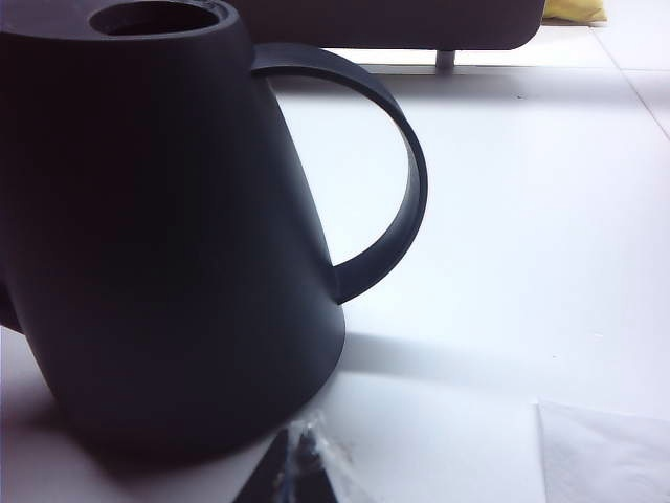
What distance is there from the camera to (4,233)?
160mm

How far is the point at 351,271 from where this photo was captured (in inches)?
9.43

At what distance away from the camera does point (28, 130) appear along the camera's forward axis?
13.7 centimetres

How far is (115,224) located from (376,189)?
255 mm

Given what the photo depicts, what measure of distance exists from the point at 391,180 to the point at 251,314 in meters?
0.235

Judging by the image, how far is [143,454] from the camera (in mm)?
213

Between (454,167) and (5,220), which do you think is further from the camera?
(454,167)

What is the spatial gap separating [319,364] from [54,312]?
0.112m

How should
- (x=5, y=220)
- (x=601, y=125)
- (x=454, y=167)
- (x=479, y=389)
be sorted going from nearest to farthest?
(x=5, y=220) < (x=479, y=389) < (x=454, y=167) < (x=601, y=125)

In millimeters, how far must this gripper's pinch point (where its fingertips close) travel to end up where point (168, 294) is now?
90

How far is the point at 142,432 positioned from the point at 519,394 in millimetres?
172

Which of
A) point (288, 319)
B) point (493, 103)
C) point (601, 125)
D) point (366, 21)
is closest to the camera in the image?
point (288, 319)

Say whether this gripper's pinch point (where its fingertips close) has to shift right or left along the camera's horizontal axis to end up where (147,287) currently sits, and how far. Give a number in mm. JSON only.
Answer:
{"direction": "left", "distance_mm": 57}

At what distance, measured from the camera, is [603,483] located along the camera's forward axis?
195mm

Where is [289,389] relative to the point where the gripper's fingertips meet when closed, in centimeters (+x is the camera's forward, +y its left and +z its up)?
(11.8, 1.4, -2.5)

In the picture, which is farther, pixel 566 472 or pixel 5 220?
pixel 566 472

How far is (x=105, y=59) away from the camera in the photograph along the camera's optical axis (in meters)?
0.131

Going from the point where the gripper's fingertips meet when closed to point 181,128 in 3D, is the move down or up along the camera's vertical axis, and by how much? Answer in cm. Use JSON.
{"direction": "up", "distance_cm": 7.4}

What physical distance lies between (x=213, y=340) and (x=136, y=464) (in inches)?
3.10

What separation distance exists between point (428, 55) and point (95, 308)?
1.883 feet

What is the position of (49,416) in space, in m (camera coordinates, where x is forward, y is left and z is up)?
(0.232, 0.142, -0.081)

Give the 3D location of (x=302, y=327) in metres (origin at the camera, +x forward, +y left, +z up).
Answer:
(0.207, 0.017, -0.034)

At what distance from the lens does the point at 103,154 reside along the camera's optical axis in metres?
0.141

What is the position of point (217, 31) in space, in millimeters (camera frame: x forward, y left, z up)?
(146, 38, 67)

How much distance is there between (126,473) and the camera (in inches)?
8.20

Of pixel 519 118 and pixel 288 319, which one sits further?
pixel 519 118

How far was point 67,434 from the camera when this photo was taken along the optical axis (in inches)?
8.81
